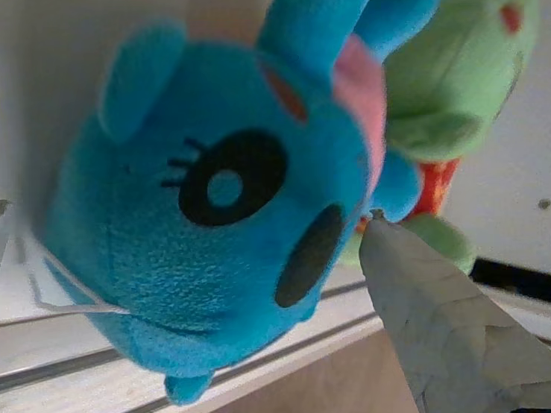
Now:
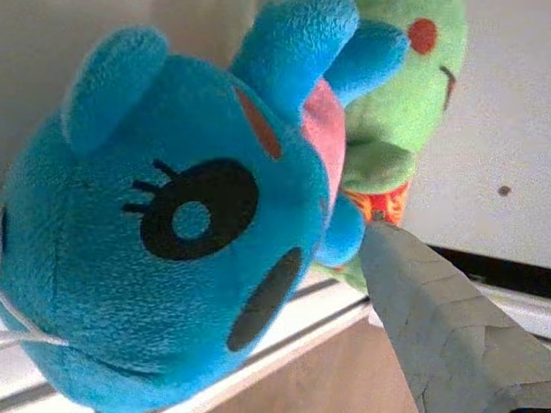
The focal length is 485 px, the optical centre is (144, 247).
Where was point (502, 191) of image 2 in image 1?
[542, 204]
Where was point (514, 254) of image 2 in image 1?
[550, 267]
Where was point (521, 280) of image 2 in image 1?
out of view
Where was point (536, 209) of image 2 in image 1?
out of view
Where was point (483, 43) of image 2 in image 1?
[530, 59]
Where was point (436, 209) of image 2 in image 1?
[473, 220]
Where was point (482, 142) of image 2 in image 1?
[524, 155]
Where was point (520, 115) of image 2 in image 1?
out of view
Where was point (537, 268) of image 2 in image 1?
out of view
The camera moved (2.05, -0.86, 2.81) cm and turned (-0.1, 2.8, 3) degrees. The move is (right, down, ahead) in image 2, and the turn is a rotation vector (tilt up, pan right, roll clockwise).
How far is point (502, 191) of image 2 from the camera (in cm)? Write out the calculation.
Match in image 1: (542, 204)
Lens distortion: small
With the camera's turn undone = (542, 204) rotated by (0.1, -2.8, -3) degrees = (501, 185)
Shift in y = 185 - 191 = -6 px, too small to triangulate
Depth: about 48.4 cm
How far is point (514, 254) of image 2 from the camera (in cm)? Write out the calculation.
Match in image 1: (550, 267)
Lens distortion: small
With the camera's turn undone = (550, 267) rotated by (0.1, -2.8, -3) degrees = (512, 246)
Shift in y = 246 - 254 = -8 px, too small to triangulate
Depth: about 48.0 cm
